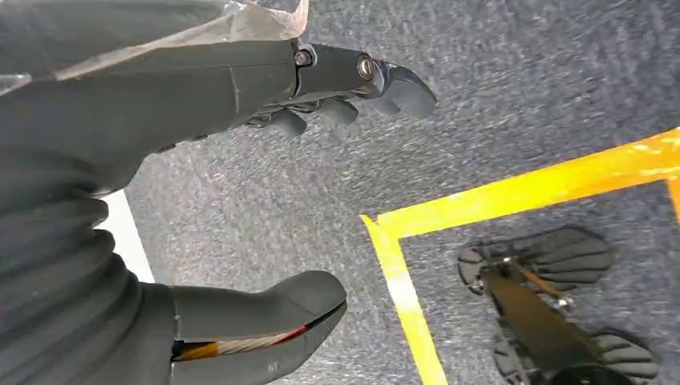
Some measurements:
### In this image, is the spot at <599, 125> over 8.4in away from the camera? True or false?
true

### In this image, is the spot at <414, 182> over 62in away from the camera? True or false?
false

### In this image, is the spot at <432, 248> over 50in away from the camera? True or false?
false

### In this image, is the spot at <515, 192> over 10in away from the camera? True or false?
true

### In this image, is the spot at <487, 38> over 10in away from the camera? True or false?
true

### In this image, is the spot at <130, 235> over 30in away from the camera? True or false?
true

